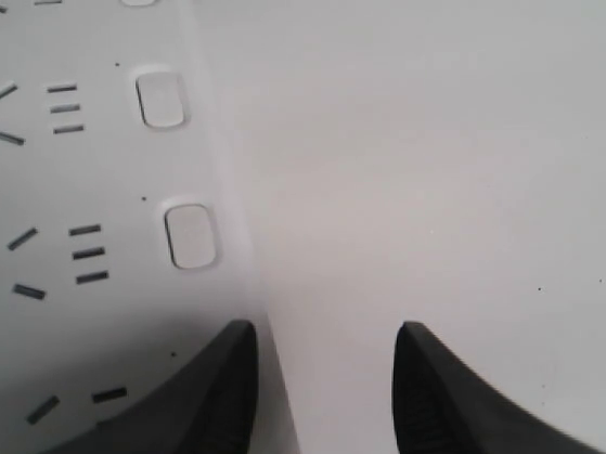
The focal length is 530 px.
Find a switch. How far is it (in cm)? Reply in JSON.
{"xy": [189, 235], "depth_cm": 14.5}
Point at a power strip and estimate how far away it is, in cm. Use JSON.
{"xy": [71, 326], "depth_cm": 13.2}
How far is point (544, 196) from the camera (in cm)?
20.9
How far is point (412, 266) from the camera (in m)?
0.188
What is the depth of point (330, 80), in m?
0.204
